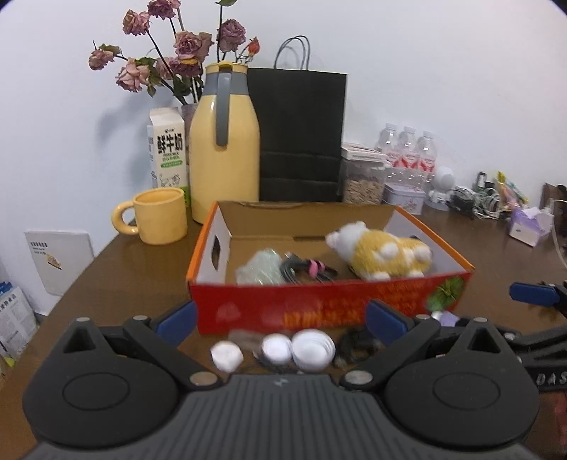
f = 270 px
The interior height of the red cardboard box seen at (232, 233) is 3 inches.
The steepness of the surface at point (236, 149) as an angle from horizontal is 88°.
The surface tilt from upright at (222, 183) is 0°.
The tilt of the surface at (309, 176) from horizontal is 87°.
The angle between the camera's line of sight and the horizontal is 25°.
